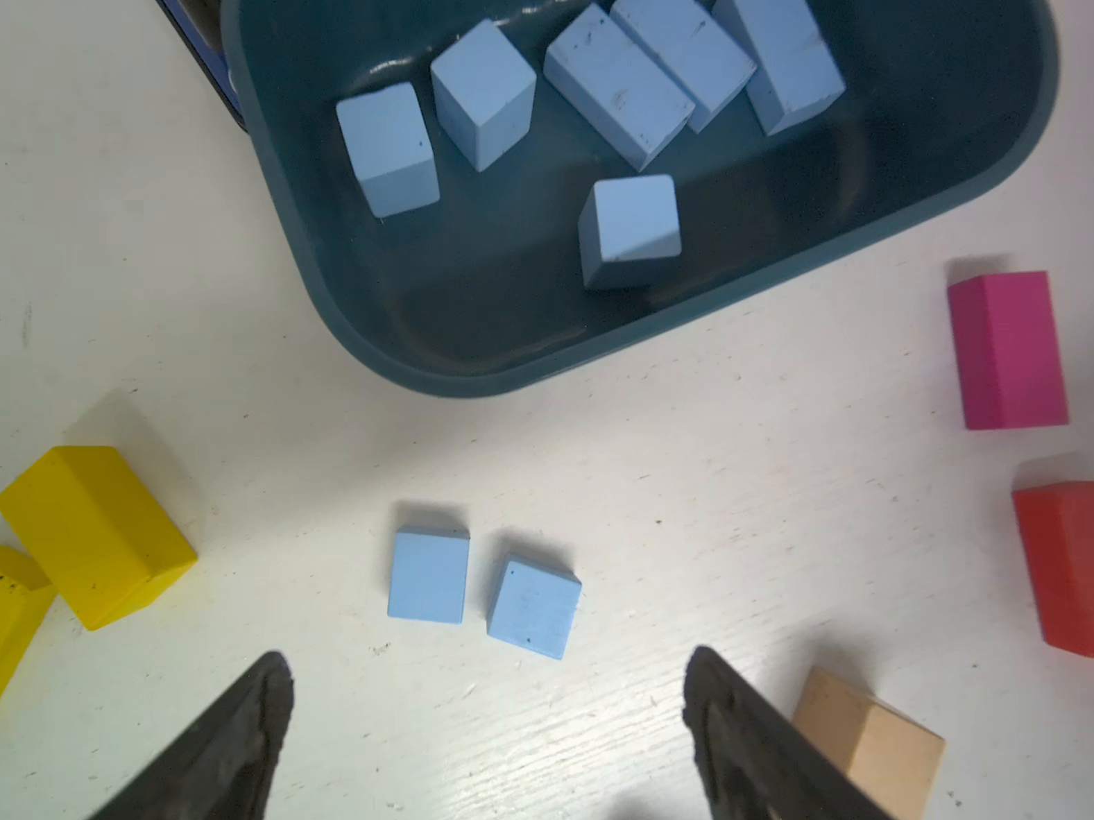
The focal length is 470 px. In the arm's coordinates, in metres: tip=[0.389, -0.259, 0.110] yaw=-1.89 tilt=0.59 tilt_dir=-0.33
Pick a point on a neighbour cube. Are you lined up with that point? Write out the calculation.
Neighbour cube: at (533, 606)
Going straight down, the gripper lands at: (491, 570)
Offset right in the image ~ 0.016 m
Offset up in the image ~ -0.010 m
Image right, in the arm's axes = (cos(yaw), sin(yaw)) = (cos(-1.89), sin(-1.89)) = (-0.314, -0.949)
Image up, in the arm's axes = (-sin(yaw), cos(yaw)) = (0.949, -0.314)
Move = offset right * image right + offset up * image up = 0.016 * (-0.314, -0.949) + (-0.010) * (0.949, -0.314) = (-0.015, -0.012) m
New position = tip + move = (0.389, -0.259) + (-0.015, -0.012) = (0.374, -0.271) m
Distance to move = sqrt((-0.015)**2 + (-0.012)**2) = 0.019 m
Lined up (within 0.02 m)? 0.019 < 0.02, so yes
